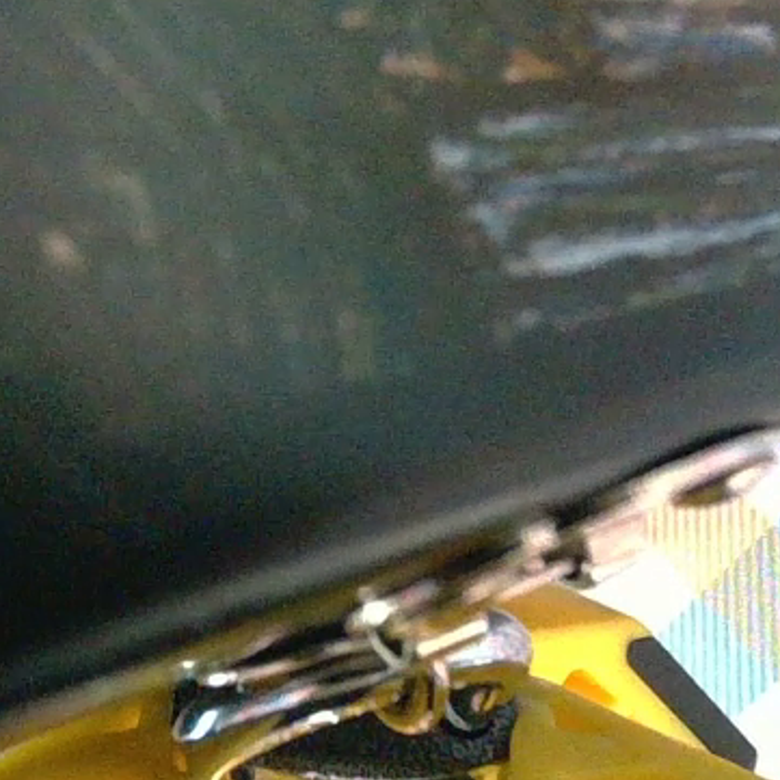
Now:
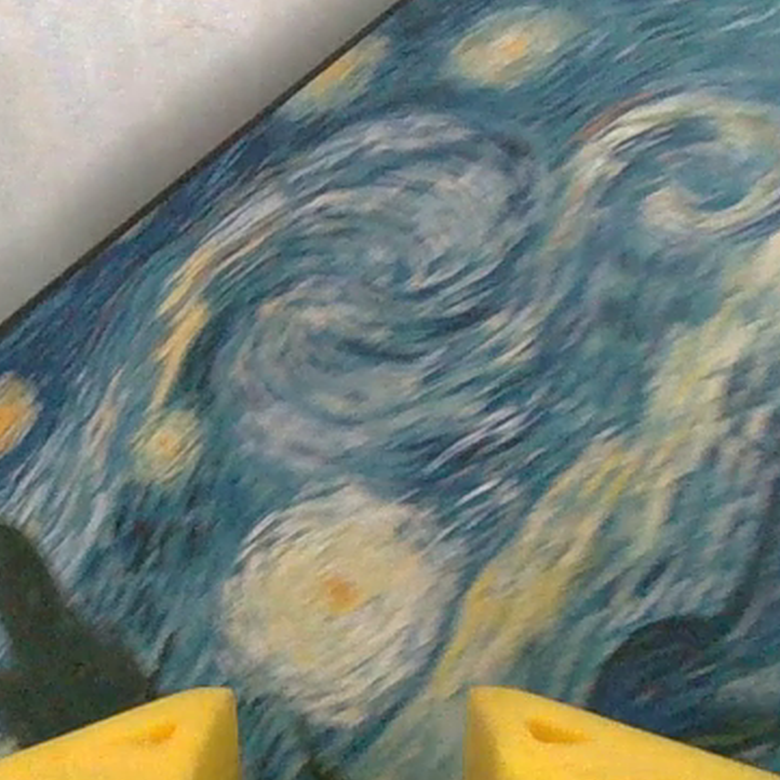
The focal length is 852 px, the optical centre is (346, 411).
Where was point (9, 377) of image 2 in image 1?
out of view
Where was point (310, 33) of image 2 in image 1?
out of view
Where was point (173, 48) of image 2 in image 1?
out of view
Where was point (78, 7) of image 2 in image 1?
out of view
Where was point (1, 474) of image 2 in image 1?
out of view
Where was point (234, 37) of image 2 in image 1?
out of view
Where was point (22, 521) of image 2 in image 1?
out of view
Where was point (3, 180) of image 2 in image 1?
out of view
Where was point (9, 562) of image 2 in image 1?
out of view
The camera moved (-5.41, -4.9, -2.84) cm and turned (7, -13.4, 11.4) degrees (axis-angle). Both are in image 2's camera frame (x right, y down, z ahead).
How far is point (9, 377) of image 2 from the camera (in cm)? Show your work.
Match in image 1: out of view, so can't triangulate
Estimated depth ≈ 15.5 cm
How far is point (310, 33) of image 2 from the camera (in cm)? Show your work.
Match in image 1: out of view, so can't triangulate
Estimated depth ≈ 18.2 cm
